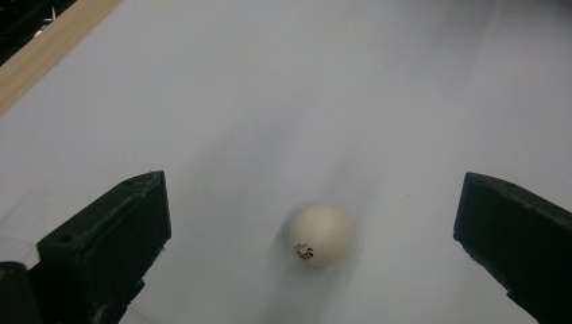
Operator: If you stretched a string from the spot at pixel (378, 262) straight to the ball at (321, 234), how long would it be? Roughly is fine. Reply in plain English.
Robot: Straight-line distance, the spot at pixel (378, 262) to the ball at (321, 234): 6 cm.
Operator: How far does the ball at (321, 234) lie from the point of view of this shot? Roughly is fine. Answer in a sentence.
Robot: The camera's distance to the ball at (321, 234) comes out to 17 cm.
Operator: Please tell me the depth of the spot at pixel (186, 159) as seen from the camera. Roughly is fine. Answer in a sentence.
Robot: The range from the camera to the spot at pixel (186, 159) is 25 cm.
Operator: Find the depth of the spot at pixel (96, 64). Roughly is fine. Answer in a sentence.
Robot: The spot at pixel (96, 64) appears at a camera distance of 31 cm.
